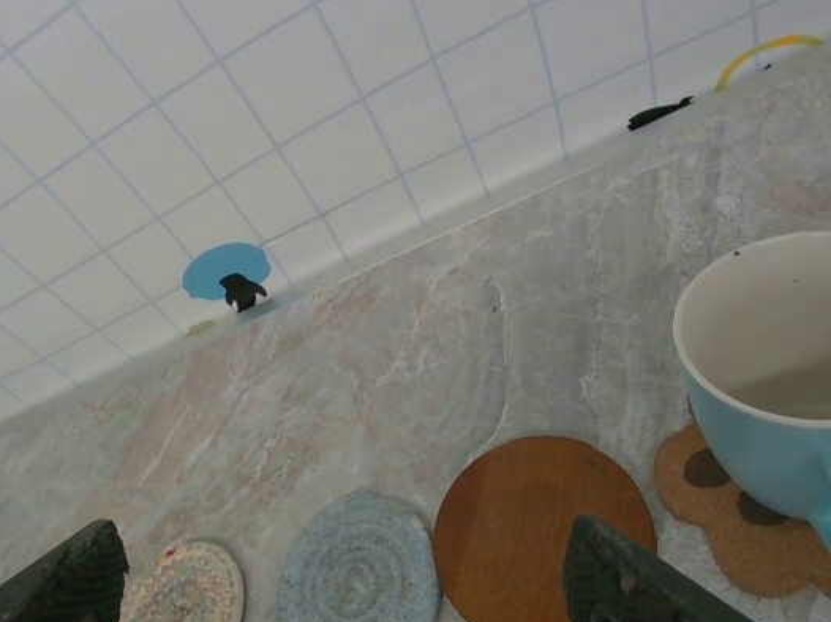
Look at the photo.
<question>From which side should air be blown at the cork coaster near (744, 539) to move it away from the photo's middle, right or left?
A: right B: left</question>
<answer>B</answer>
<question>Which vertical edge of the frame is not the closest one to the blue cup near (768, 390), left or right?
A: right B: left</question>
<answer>B</answer>
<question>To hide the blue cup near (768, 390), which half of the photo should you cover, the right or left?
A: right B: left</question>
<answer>A</answer>
